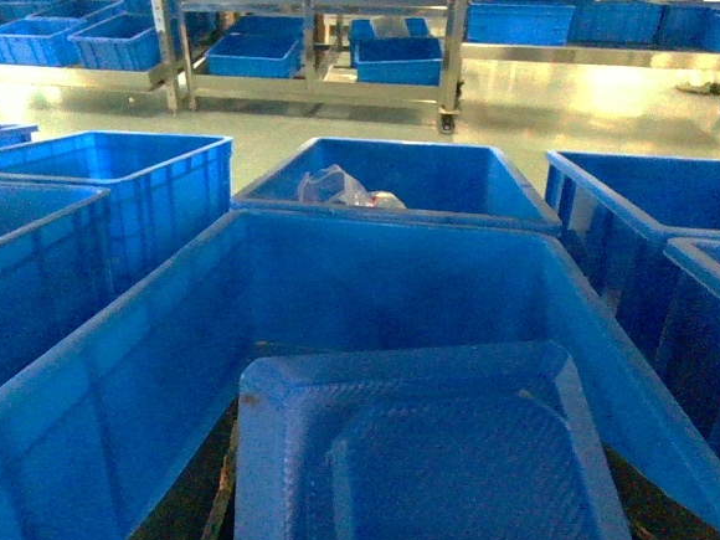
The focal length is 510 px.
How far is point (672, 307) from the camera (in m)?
0.449
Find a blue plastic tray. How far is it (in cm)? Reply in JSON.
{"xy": [371, 463], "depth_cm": 6.4}
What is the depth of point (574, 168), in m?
0.729
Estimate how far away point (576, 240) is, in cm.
73.1
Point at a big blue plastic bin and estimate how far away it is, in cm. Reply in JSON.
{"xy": [620, 205], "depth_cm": 55.2}
